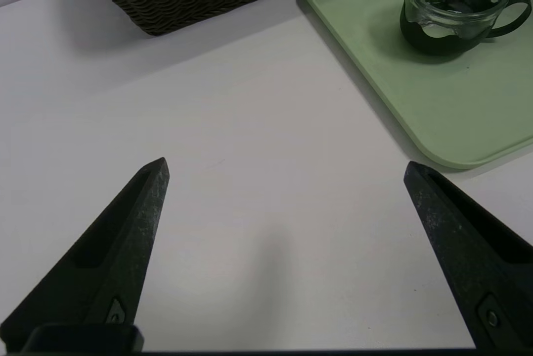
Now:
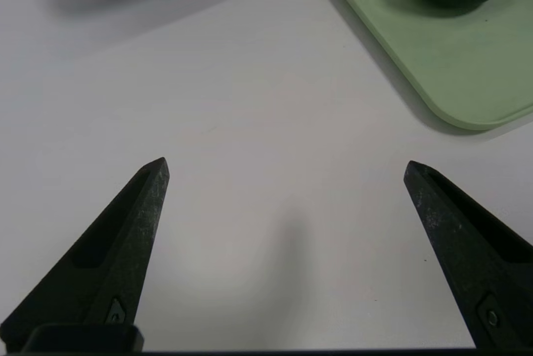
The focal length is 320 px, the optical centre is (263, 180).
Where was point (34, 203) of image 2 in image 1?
[48, 227]
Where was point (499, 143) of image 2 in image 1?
[480, 181]
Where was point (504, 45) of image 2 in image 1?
[483, 91]
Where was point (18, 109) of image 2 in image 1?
[35, 136]
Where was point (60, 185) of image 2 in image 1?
[73, 210]
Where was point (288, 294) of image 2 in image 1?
[285, 319]
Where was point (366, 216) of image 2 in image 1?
[358, 246]
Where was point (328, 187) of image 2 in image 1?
[324, 219]
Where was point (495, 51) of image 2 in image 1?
[476, 96]
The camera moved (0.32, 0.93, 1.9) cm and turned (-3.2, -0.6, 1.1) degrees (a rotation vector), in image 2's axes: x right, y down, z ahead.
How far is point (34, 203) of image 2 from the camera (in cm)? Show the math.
Match in image 1: (48, 227)
Lens distortion: small
Without the rotation = (48, 227) rotated by (3.2, 0.6, -1.1) degrees = (55, 213)
Parallax in x = 55 - 34 = 21 px
Pixels from centre = 55 - 263 = -208 px
Depth = (focal length × move right - pixels from centre × move ahead) / parallax = (320 × 0.32 - (-208) × 1.9) / 21 = (102.4 - (-395.2)) / 21 = 497.6 / 21 = 23.7 cm
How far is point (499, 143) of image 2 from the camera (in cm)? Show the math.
Match in image 1: (480, 181)
Lens distortion: small
Without the rotation = (480, 181) rotated by (3.2, 0.6, -1.1) degrees = (485, 159)
Parallax in y = 159 - 143 = 16 px
Pixels from centre = 159 - 180 = -21 px
Depth = (focal length × move down - pixels from centre × move ahead) / parallax = (320 × 0.93 - (-21) × 1.9) / 16 = (297.6 - (-39.9)) / 16 = 337.5 / 16 = 21.1 cm
